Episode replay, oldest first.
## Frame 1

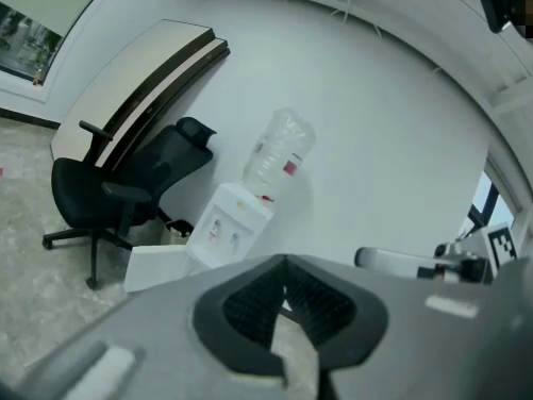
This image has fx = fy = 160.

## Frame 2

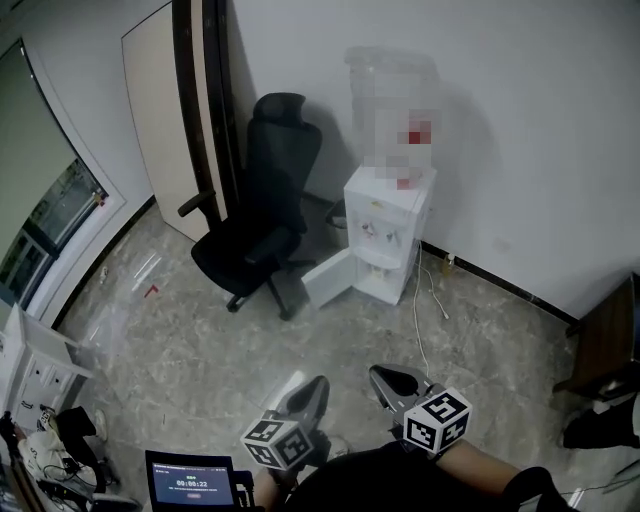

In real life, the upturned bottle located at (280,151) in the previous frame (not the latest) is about 445 millimetres long.
